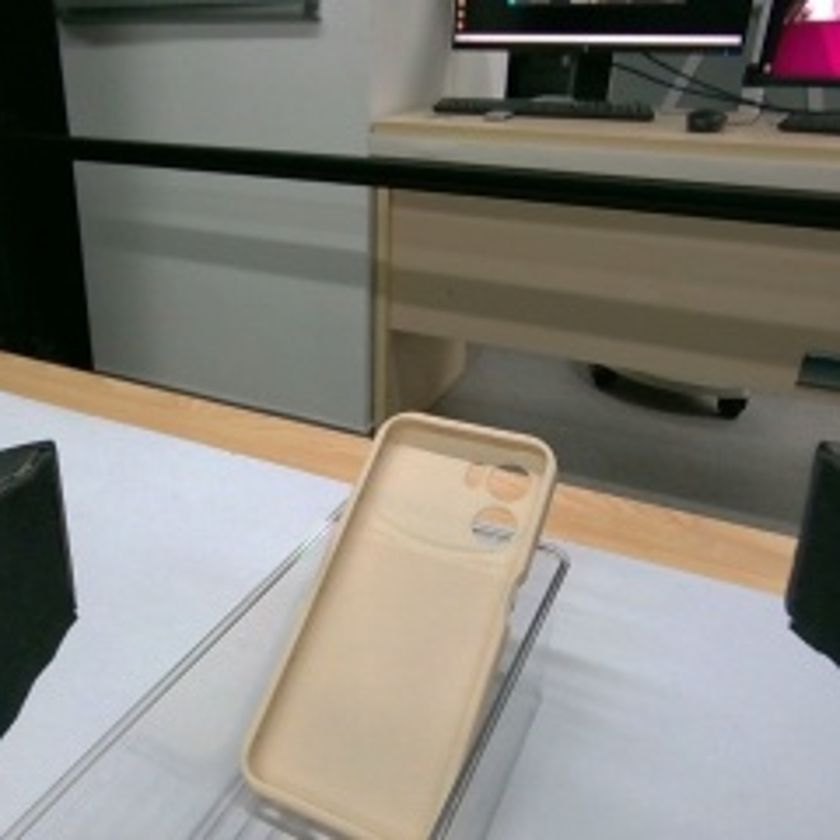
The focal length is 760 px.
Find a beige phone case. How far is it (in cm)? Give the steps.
Location: (372, 708)
Opposite edges: (318, 584), (494, 660)
Apparent span = sqrt((494 - 318)**2 + (660 - 584)**2) = 192 px
True span ~ 7.8 cm
Depth = focal length * true span / apparent span = 760 * 7.8 / 192 = 30.9 cm
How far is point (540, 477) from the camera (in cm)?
32.0
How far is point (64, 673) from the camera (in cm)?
34.0
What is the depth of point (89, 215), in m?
1.85
